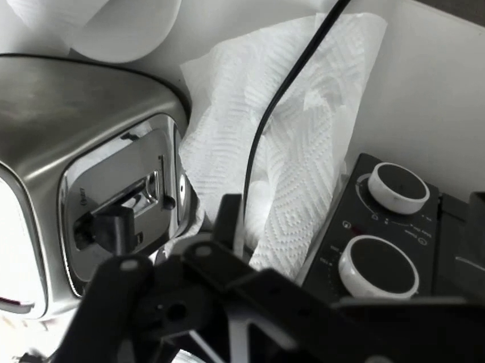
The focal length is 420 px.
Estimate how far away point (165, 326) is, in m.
0.111
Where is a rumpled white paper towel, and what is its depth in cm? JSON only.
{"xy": [308, 147], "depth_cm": 31.6}
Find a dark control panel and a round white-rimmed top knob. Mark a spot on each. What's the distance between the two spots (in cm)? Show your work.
Dark control panel: pixel (390, 225), depth ~ 28.1 cm
Round white-rimmed top knob: pixel (380, 266), depth ~ 22.1 cm
Offset across the image ~ 2.5 cm
Depth offset = 28.1 - 22.1 = 6.0 cm
Distance = sqrt(offset across the image**2 + depth offset**2) = sqrt(2.5**2 + 6.0**2) = 6.5 cm
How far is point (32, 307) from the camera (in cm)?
29.3
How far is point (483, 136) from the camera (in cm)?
33.6
